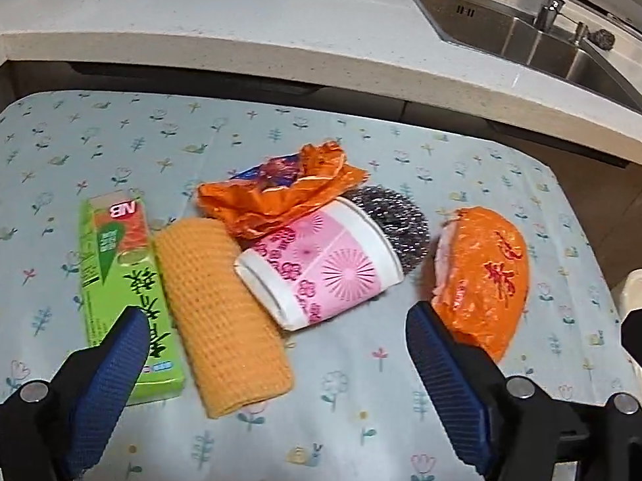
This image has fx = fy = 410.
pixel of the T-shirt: Can't see any T-shirt.
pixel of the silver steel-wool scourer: column 396, row 225
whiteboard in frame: False.
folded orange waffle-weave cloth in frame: True.
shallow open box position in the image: Not in this picture.
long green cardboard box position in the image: column 126, row 291
